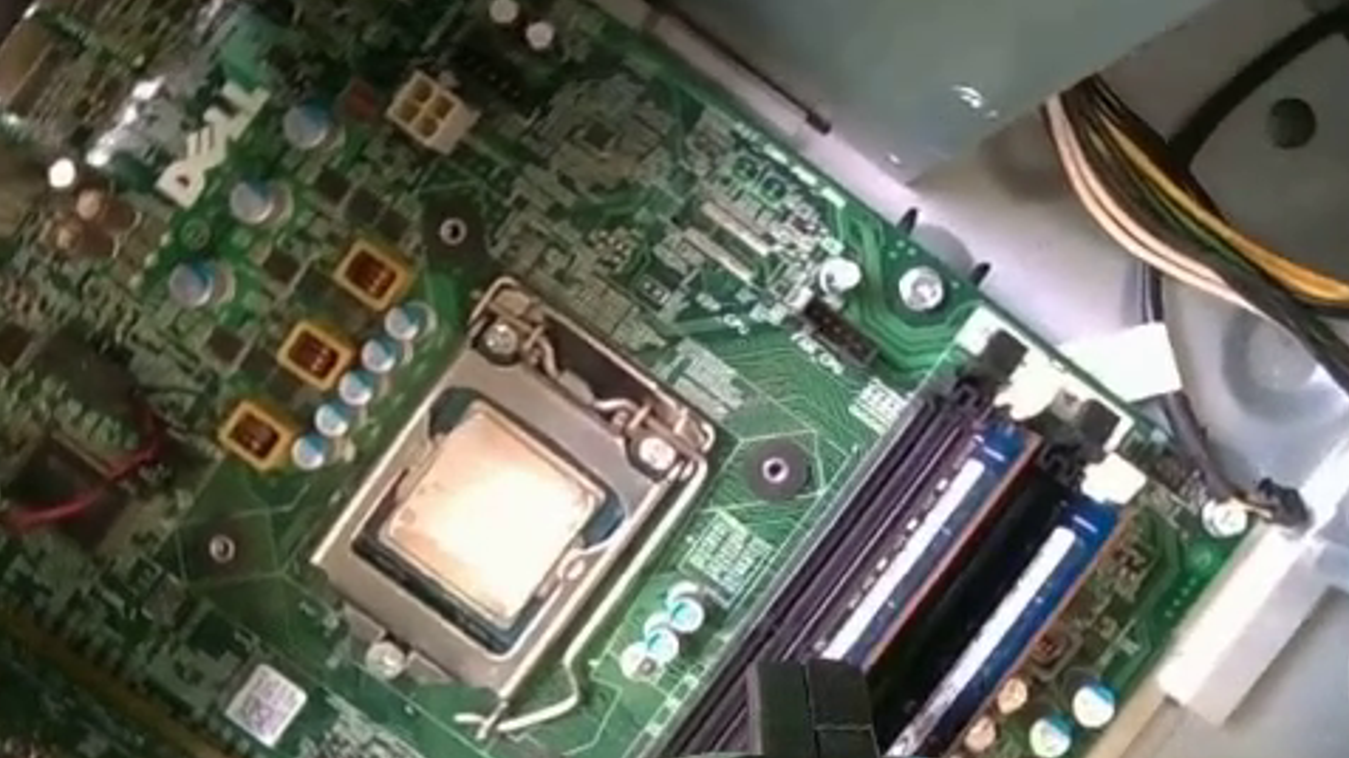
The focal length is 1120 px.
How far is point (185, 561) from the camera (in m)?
0.212
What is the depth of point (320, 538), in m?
0.209
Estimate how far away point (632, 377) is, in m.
0.208
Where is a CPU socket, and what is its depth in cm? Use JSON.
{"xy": [547, 468], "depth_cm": 20.6}
